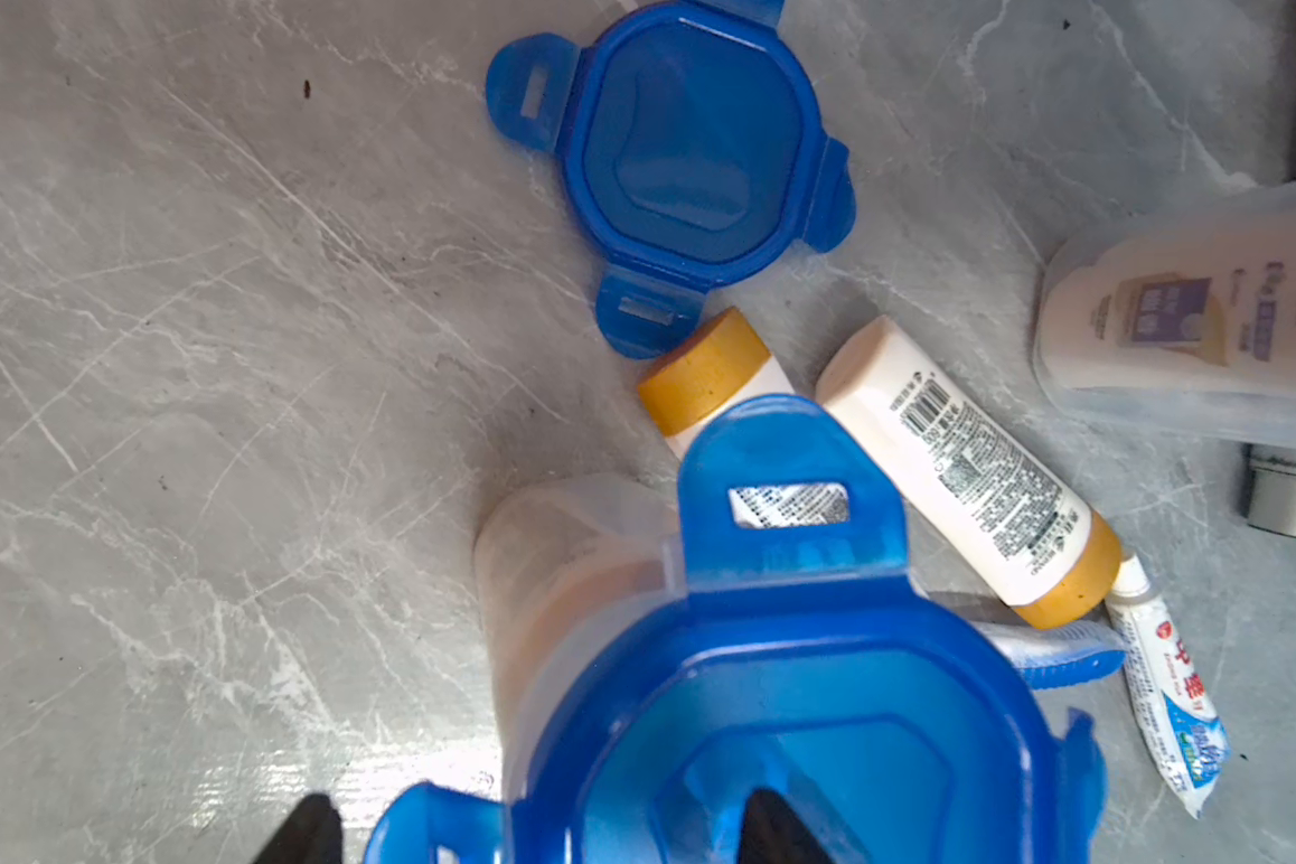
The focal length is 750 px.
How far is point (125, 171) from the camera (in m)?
0.22
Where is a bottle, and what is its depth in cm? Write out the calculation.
Location: (1027, 533)
Edge pixels: (837, 354), (1098, 602)
Size in pixels = sqrt((1098 - 837)^2 + (602 - 354)^2) = 360 px
Real size: about 12.2 cm
Depth = focal length * real size / size in pixels = 750 * 12.2 / 360 = 25.4 cm
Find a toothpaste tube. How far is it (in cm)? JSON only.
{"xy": [1184, 733], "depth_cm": 28.1}
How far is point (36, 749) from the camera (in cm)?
22.8
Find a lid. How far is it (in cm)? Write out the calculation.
Location: (676, 118)
Edge pixels: (622, 18), (752, 272)
Size in pixels = sqrt((752 - 622)^2 + (272 - 18)^2) = 285 px
Real size: about 8.5 cm
Depth = focal length * real size / size in pixels = 750 * 8.5 / 285 = 22.4 cm
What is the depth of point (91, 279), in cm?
22.2
